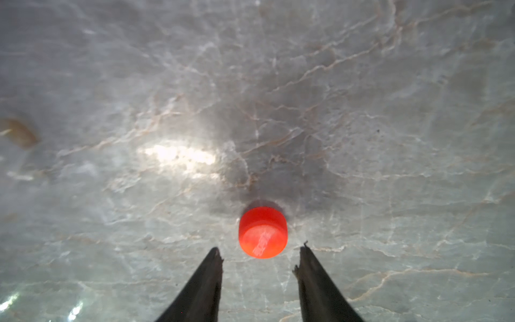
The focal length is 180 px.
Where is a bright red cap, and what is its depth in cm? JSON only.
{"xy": [262, 232], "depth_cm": 10.0}
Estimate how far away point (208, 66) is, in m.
0.077
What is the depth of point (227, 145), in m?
0.092
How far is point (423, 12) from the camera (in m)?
0.070
